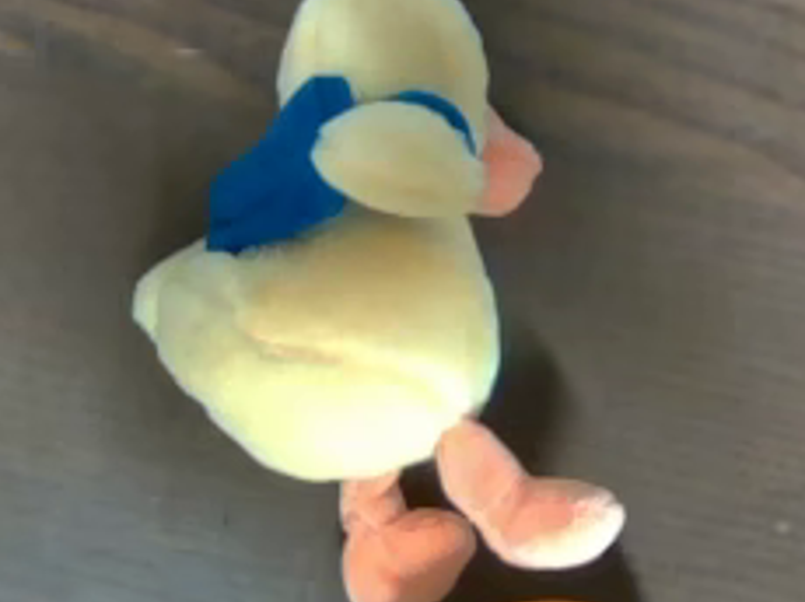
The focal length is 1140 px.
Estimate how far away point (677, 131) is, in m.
0.296
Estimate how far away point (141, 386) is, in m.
0.282
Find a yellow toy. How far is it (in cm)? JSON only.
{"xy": [313, 316], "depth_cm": 22.1}
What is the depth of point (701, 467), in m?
0.286
